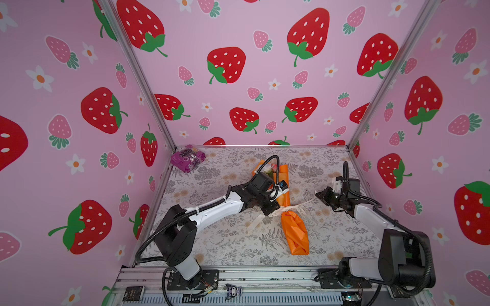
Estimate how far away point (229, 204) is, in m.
0.558
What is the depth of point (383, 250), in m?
0.464
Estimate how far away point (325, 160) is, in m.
1.176
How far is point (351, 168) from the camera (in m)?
1.132
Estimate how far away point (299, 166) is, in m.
1.146
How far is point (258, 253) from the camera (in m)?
0.823
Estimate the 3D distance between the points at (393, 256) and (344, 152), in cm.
88.3
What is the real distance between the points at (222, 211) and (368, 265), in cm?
46.4
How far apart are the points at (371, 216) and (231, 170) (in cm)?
74.7
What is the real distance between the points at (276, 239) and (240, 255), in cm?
17.9
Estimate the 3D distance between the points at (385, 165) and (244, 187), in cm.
78.1
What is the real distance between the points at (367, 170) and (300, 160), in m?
0.394
